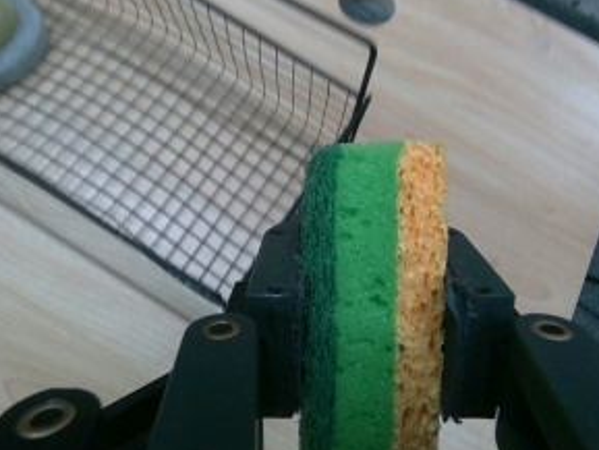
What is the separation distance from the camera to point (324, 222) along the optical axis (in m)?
0.083

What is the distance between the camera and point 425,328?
0.256 ft

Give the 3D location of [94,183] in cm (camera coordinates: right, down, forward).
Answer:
(-13.8, -2.8, 31.0)

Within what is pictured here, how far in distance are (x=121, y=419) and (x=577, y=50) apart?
0.457 m

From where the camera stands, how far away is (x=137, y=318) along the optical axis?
28.4cm

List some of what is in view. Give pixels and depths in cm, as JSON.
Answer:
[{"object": "sponge", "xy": [372, 301], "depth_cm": 7.8}]

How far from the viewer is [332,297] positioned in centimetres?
7.9

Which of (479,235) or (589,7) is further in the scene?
(589,7)

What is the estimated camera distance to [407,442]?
77mm

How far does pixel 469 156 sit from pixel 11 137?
0.328 m

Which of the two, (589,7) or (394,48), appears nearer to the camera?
(394,48)

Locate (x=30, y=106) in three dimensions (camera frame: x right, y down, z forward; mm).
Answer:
(-189, -83, 326)

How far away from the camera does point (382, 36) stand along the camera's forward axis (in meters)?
0.373

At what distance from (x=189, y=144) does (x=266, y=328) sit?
0.268 m

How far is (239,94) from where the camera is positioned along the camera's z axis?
13.45 inches

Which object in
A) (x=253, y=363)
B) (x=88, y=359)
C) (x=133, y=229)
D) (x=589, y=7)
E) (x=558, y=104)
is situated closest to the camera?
(x=253, y=363)

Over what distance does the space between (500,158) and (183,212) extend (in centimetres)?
24.0

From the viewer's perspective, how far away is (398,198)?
8.0cm
